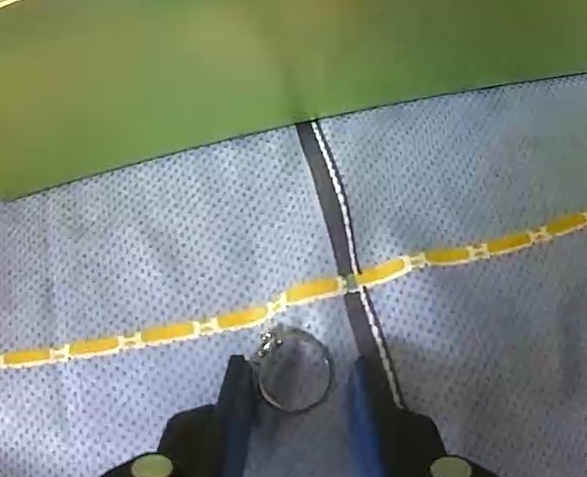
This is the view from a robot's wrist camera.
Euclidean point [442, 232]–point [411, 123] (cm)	4
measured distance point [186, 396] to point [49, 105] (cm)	9
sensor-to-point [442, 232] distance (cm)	15
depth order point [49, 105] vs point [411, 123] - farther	point [411, 123]
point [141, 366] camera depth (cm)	13
